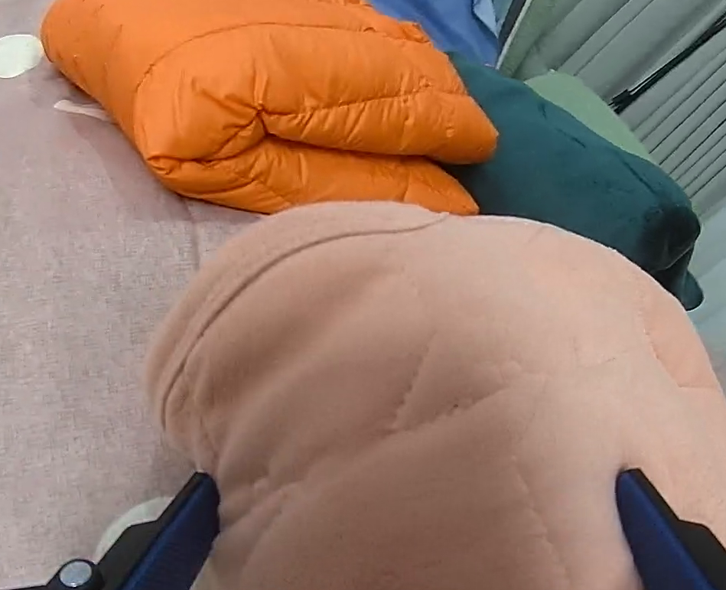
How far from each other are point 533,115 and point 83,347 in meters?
0.321

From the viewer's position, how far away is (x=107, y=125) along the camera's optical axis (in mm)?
196

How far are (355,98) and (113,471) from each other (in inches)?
7.35

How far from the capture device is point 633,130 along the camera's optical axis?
101.6 cm

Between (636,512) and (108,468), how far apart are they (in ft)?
0.411

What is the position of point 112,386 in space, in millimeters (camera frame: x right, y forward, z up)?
(-71, 117, -23)

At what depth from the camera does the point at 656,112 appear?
0.959m

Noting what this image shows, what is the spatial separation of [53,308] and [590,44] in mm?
1427

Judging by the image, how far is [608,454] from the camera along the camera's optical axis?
84 mm

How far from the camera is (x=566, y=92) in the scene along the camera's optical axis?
1014 millimetres

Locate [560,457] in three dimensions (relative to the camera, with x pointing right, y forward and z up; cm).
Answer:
(3.7, 7.9, -3.0)

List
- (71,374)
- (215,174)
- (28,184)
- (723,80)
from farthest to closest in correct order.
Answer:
(723,80), (215,174), (28,184), (71,374)

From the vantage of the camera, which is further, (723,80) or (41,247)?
(723,80)

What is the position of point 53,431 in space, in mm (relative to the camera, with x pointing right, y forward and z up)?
(-83, 100, -33)

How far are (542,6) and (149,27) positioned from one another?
4.003 feet

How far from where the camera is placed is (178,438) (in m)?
0.105

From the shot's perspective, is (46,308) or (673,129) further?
(673,129)

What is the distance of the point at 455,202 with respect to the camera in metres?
0.277

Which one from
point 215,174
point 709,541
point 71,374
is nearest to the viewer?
point 709,541

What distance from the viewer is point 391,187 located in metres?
0.243

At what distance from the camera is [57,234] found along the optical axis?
134 millimetres

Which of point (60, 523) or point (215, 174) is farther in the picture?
point (215, 174)

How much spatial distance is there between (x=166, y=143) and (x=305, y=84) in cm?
6.6
